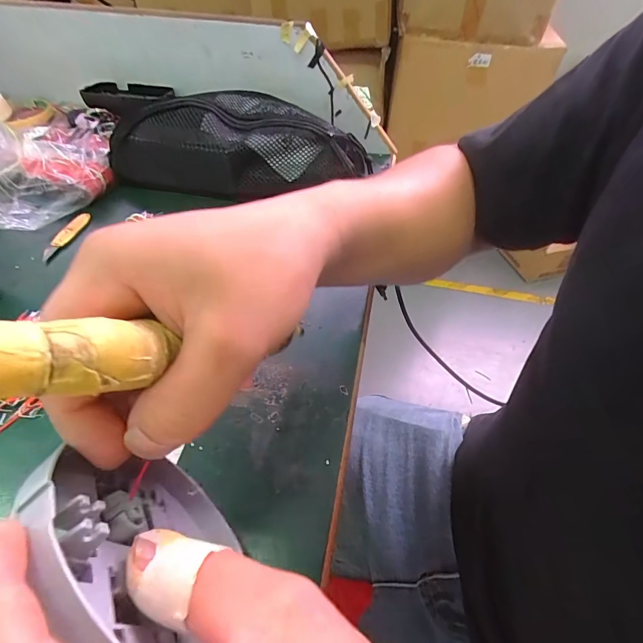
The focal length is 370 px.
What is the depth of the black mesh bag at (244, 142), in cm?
42.1
